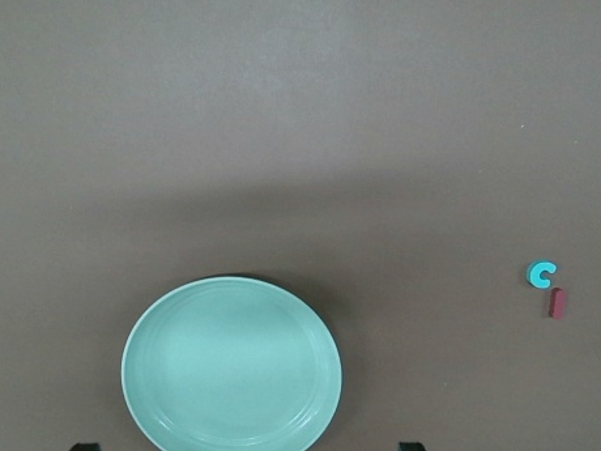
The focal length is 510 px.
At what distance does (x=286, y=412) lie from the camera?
46.9 cm

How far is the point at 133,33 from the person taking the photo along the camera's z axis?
1.336 feet

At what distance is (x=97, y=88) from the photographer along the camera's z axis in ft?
1.357

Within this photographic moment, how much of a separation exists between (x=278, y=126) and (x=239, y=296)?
0.495ft

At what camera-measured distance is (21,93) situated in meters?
0.411

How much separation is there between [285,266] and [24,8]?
0.294 meters

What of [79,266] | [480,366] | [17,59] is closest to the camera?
[17,59]

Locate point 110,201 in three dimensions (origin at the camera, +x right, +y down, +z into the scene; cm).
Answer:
(-16.3, -2.0, 43.1)

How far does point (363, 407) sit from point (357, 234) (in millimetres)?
171

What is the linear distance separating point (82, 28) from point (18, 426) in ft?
1.218

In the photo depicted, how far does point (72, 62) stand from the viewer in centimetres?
40.9

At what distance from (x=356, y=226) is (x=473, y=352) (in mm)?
167

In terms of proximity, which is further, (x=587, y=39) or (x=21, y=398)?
(x=21, y=398)

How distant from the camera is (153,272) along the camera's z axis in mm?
445

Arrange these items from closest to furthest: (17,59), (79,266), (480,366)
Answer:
(17,59) < (79,266) < (480,366)

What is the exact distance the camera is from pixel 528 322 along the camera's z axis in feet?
1.547

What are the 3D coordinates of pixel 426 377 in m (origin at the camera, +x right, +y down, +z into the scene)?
(0.120, 0.145, 0.478)

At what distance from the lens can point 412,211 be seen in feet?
1.463

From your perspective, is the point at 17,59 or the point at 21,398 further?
the point at 21,398

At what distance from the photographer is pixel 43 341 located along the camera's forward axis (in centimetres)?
45.2

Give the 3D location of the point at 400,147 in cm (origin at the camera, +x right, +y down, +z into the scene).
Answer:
(8.4, -6.5, 43.5)

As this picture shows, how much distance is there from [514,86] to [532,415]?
1.019 ft

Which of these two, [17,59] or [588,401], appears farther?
[588,401]
